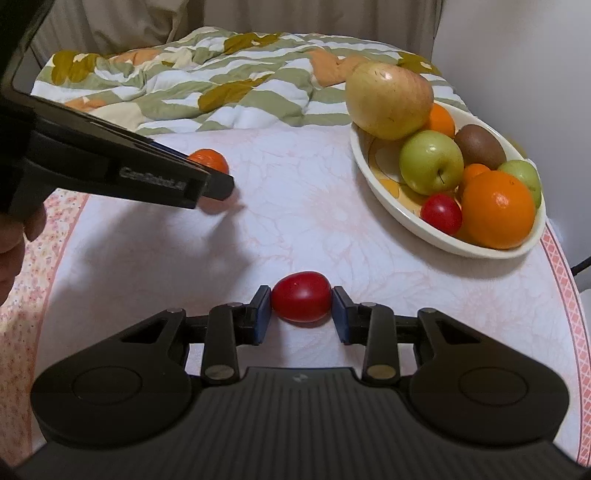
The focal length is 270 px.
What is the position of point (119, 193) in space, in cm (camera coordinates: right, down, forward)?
(-6.5, -1.2, 8.4)

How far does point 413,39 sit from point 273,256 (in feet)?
4.741

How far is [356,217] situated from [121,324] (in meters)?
0.193

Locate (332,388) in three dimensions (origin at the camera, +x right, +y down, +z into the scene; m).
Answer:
(0.007, 0.035, 0.052)

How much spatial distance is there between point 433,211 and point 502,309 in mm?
99

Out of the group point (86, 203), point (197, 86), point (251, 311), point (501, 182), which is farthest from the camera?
point (197, 86)

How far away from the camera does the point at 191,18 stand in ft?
3.139

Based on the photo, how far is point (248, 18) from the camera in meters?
1.040

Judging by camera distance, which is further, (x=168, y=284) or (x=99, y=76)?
(x=99, y=76)

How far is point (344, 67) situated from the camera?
28.86 inches

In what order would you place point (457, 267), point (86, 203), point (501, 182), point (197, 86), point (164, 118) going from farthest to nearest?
point (197, 86) > point (164, 118) > point (86, 203) > point (457, 267) > point (501, 182)

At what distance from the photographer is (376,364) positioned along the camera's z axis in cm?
6.0

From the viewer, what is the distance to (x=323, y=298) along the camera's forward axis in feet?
0.445

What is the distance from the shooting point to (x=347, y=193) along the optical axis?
0.736ft

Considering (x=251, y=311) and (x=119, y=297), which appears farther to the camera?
(x=119, y=297)

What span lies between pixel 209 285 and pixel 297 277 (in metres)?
0.069

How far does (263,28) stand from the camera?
1.091 m

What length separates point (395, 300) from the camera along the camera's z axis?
6.79 inches

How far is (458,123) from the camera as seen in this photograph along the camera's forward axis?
0.265 meters

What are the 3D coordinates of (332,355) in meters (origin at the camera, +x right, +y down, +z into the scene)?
(0.020, 0.077, 0.152)

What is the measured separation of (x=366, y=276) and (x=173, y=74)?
841 millimetres

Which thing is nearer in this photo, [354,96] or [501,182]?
[501,182]

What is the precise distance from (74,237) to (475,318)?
13.36 inches
